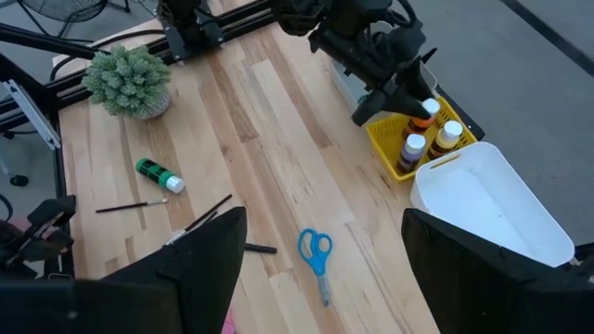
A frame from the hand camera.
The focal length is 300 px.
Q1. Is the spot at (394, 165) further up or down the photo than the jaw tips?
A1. Up.

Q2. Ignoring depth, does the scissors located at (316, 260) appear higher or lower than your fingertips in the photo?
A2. Lower.

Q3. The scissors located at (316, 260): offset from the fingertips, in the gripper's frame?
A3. Right 2.0 cm, down 25.9 cm, forward 31.3 cm.

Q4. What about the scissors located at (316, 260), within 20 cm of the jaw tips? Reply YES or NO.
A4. NO.

